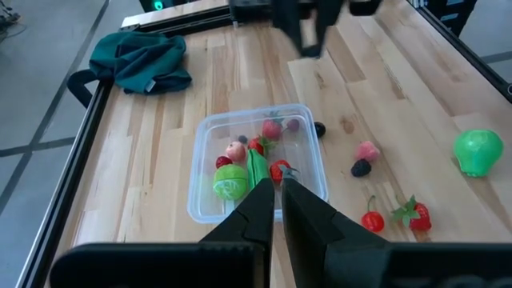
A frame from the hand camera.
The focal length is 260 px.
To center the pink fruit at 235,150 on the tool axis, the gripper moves 0.047 meters to the left and 0.094 meters down.
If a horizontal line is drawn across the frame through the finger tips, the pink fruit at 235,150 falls above it.
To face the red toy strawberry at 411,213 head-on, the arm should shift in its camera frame down.
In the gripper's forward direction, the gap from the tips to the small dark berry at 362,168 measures 0.239 meters.
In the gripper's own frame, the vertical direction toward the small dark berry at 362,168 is down.
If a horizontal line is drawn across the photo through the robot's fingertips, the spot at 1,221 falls below it.
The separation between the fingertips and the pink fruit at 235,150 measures 0.312 meters.
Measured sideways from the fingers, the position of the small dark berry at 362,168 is 0.137 meters to the right.
